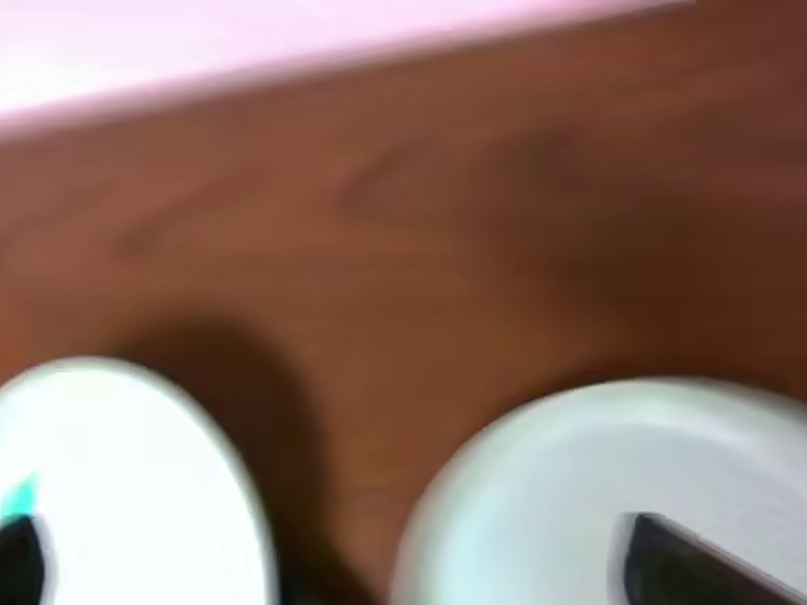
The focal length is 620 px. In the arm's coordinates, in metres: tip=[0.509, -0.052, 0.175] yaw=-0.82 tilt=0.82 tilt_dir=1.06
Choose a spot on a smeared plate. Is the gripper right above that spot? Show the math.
Smeared plate: at (102, 516)
Going straight down, the gripper lands at: (457, 564)
Gap right in the picture ≈ -0.158 m
Gap up in the picture ≈ 0.020 m
Picture right, in the arm's axes = (cos(yaw), sin(yaw)) = (cos(-0.82), sin(-0.82)) = (0.682, -0.731)
Picture up, in the arm's axes = (-sin(yaw), cos(yaw)) = (0.731, 0.682)
Move = gap right · picture right + gap up · picture up = -0.158 · (0.682, -0.731) + 0.020 · (0.731, 0.682) = (-0.093, 0.129) m
Target = tip + move = (0.509, -0.052) + (-0.093, 0.129) = (0.416, 0.077) m
Distance to move = √((-0.093)² + 0.129²) = 0.159 m
Lined up (within 0.02 m)? 0.159 ≥ 0.02, so no
